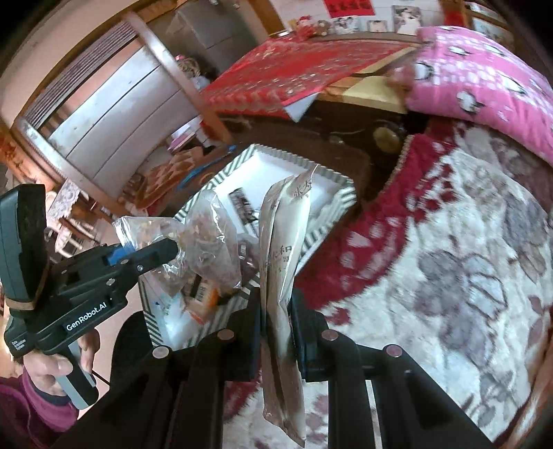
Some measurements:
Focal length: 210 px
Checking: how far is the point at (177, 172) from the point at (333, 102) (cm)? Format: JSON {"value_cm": 70.8}
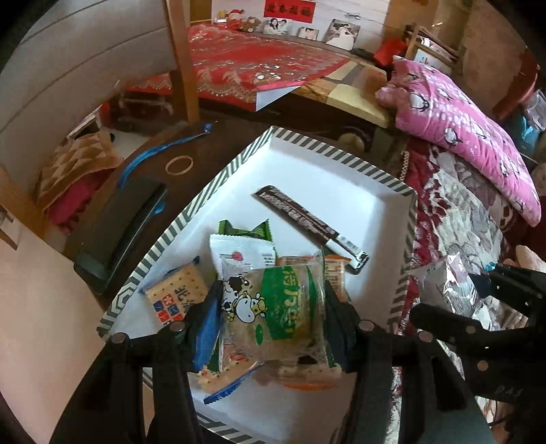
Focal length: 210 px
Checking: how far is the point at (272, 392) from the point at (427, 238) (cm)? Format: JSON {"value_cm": 29.2}
